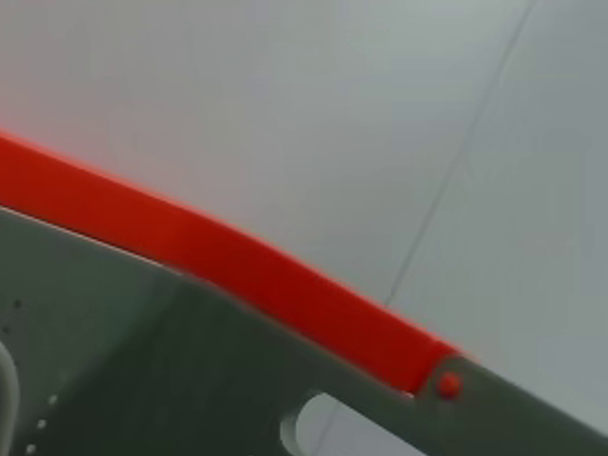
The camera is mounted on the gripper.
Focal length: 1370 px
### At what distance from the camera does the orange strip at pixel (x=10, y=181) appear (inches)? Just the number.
18.8

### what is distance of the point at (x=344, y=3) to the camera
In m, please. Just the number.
0.571

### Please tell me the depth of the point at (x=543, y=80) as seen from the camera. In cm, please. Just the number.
69.0

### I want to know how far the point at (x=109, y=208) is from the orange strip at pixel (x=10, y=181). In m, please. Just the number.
0.041

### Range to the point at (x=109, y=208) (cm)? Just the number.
50.4

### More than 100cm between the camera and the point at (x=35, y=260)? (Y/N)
N

